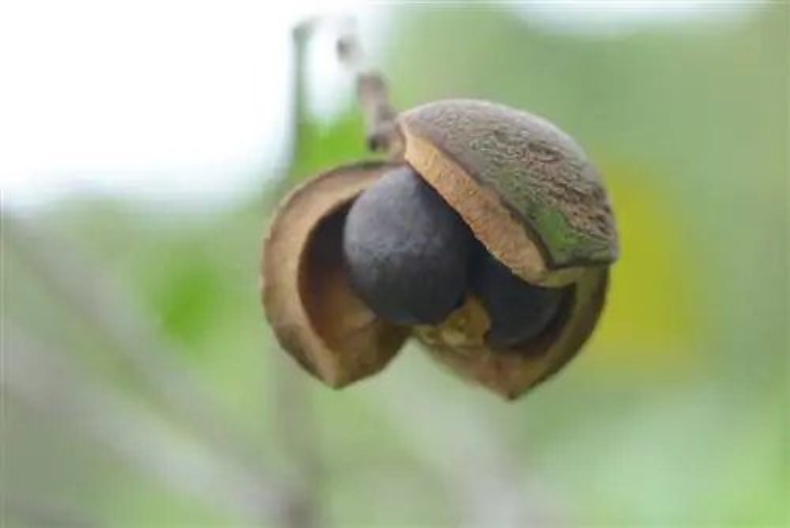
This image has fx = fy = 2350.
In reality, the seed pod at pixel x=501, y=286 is 3.2 cm wide.
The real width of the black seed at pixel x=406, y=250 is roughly 1.1 cm.
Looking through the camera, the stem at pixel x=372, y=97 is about 22.4 cm away.
